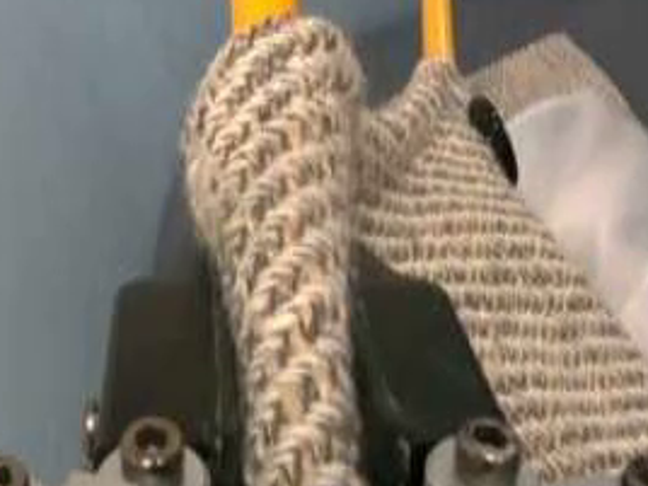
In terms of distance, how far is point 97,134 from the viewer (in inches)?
26.31

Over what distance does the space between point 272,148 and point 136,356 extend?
33 mm

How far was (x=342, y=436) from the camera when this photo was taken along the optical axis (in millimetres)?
105

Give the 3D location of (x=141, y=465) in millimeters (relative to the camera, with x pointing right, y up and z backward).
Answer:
(-21, -19, -88)

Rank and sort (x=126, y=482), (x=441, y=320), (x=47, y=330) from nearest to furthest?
(x=126, y=482) → (x=441, y=320) → (x=47, y=330)

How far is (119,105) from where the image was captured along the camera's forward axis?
709 millimetres

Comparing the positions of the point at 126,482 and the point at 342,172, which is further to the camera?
the point at 342,172

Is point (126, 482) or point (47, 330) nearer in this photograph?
point (126, 482)

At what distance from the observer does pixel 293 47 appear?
5.13 inches

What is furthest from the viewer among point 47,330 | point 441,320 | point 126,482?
point 47,330

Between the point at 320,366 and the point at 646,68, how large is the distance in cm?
54.0

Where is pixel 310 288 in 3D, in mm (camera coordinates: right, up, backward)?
(-2, -5, -113)

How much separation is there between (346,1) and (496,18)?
12.6 cm

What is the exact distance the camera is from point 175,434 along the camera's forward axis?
0.091 m

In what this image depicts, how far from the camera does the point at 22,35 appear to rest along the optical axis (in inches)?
22.99

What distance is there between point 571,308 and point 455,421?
0.079 meters

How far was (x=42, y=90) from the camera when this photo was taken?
0.599 meters

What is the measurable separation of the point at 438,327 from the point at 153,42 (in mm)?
673

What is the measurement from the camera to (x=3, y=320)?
527 millimetres

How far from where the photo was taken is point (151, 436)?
9.3 centimetres

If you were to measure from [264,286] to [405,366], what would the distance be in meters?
0.021

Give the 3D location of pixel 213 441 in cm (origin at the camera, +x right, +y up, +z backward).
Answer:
(-1.4, -1.9, -9.6)
